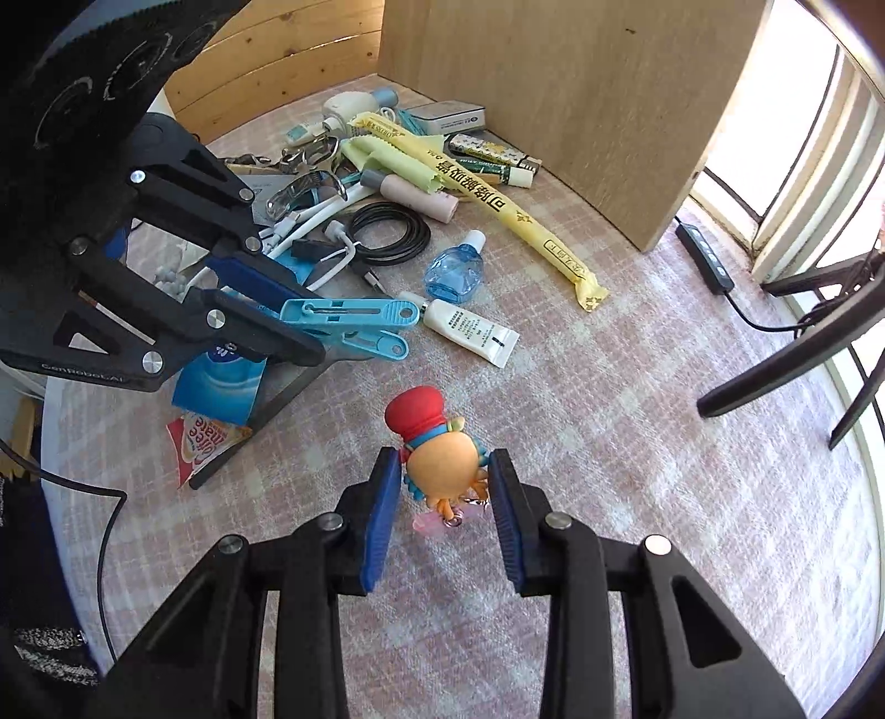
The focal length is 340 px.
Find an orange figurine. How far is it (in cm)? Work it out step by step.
Position in the image: (443, 463)
Endpoints: (397, 396), (465, 497)
Span in the image = sqrt((465 - 397)^2 + (497 - 396)^2) = 122 px
True span: about 4.4 cm
Distance = focal length * true span / span in the image = 340 * 4.4 / 122 = 12.3 cm
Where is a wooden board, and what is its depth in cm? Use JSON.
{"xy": [640, 115], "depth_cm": 15.0}
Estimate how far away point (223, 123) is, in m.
0.368
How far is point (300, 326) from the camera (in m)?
0.124
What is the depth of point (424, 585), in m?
0.132
